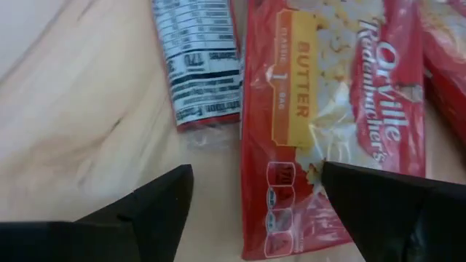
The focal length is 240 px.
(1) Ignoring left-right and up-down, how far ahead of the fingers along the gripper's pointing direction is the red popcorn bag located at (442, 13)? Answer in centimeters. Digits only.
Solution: 9.1
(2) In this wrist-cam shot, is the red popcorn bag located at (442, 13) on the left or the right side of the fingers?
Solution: right
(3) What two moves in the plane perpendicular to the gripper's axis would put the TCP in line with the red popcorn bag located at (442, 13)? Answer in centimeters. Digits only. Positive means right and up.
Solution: (13.8, 7.9)
